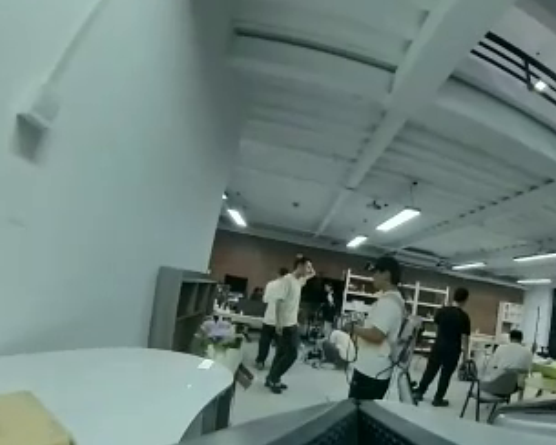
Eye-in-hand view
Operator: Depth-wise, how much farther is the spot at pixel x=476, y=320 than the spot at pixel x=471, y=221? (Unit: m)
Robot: About 0.55 m
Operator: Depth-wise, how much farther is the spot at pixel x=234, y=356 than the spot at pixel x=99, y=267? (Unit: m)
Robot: About 1.00 m
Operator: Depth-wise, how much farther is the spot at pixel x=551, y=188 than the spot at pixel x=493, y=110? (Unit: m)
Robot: About 0.45 m
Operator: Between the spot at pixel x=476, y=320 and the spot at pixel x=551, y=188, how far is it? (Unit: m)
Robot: About 2.96 m
